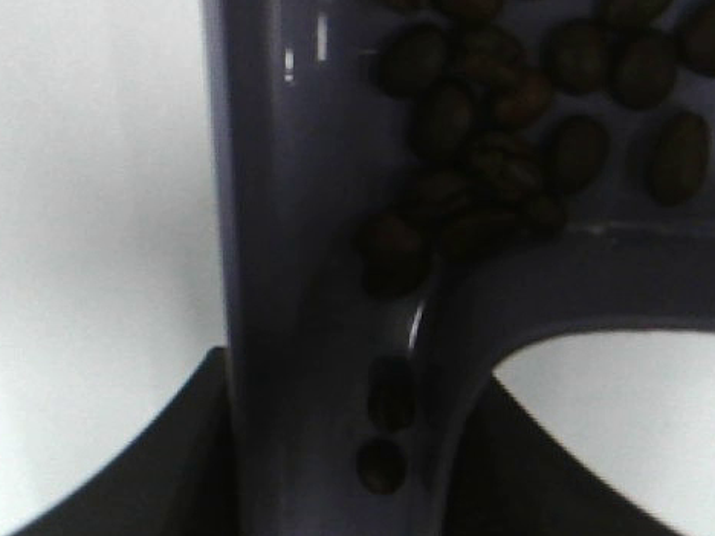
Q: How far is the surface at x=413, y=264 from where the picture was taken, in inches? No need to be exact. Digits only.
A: 5
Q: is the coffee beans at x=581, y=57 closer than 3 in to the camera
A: no
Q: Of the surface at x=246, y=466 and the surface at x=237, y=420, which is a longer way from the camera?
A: surface at x=246, y=466
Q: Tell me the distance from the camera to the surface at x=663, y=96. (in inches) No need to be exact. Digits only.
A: 5
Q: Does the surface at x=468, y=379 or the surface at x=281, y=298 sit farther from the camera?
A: surface at x=281, y=298
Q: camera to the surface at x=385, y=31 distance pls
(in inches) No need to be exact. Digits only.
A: 5
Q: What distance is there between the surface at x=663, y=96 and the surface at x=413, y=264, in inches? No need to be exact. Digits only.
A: 2
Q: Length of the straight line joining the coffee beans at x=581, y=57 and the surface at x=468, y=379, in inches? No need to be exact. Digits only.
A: 2
